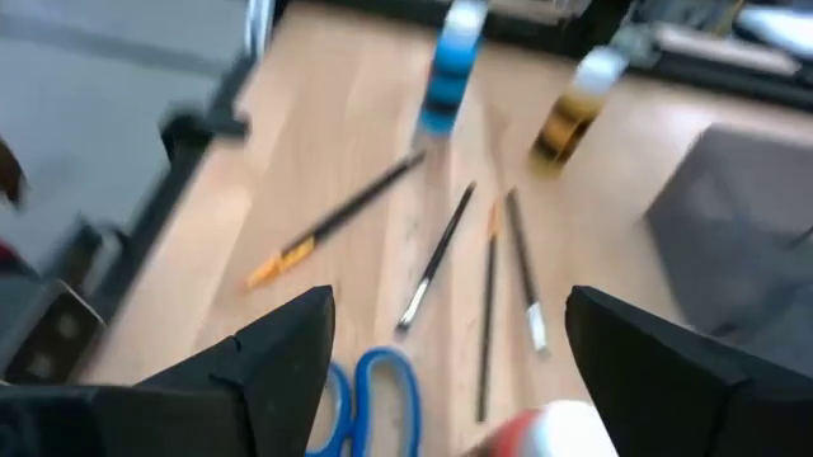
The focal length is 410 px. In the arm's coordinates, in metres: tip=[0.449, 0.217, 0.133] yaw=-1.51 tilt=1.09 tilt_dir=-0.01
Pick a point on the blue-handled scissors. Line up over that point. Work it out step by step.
Blue-handled scissors: pixel (369, 400)
Where the gripper would land: (397, 438)
Error right in the image ~ -0.016 m
Error up in the image ~ 0.016 m
Image right, in the arm's axes = (cos(yaw), sin(yaw)) = (cos(-1.51), sin(-1.51)) = (0.061, -0.998)
Image up, in the arm's axes = (-sin(yaw), cos(yaw)) = (0.998, 0.061)
Move = error right * image right + error up * image up = -0.016 * (0.061, -0.998) + 0.016 * (0.998, 0.061) = (0.015, 0.017) m
New position = tip + move = (0.449, 0.217) + (0.015, 0.017) = (0.464, 0.234) m
Length of the move = sqrt(0.015**2 + 0.017**2) = 0.023 m
Already lined up (within 0.02 m)? 0.023 >= 0.02, so no
